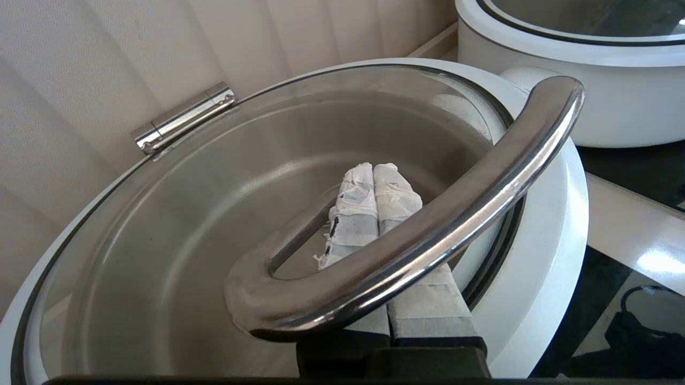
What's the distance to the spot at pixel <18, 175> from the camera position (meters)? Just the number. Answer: 0.312
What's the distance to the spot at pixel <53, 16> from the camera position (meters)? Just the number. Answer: 0.283
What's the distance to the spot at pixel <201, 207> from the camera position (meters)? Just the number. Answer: 0.336
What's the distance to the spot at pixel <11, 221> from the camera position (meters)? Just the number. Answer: 0.323
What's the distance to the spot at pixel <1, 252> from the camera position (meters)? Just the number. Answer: 0.328
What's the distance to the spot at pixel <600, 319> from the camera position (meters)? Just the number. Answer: 0.278
